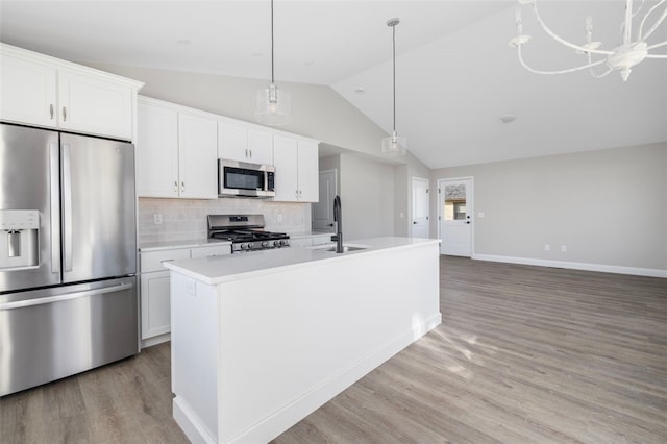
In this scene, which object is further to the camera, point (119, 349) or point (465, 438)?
point (119, 349)

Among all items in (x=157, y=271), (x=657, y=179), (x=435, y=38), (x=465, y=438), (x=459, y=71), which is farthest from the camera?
(x=657, y=179)

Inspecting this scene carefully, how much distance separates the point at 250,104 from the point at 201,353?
333 cm

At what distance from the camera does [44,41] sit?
2395 millimetres

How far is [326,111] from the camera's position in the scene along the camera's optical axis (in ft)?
16.7

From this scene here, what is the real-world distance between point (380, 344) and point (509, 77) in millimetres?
4264

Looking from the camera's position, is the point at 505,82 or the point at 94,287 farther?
the point at 505,82

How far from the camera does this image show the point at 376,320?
2.45 meters

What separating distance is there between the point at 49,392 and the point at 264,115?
2.48 meters

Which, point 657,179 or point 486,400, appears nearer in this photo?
point 486,400

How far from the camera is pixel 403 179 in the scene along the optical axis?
7.27m

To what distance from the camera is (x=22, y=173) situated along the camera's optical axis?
6.70 ft

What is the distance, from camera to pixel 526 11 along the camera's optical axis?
3.29 m

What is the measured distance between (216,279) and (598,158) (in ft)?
24.3

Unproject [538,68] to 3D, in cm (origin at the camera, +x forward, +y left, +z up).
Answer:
(413, -278, 209)

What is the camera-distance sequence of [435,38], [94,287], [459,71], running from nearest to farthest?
[94,287] → [435,38] → [459,71]

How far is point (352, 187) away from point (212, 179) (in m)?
3.28

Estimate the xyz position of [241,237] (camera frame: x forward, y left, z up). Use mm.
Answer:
(3504, 1063, -174)

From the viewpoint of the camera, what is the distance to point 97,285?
93.2 inches

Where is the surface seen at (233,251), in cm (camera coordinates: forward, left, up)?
(331, 108, -32)

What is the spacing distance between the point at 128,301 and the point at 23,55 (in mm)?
1892

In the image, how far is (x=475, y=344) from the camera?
2.79 m

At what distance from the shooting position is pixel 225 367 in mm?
1497
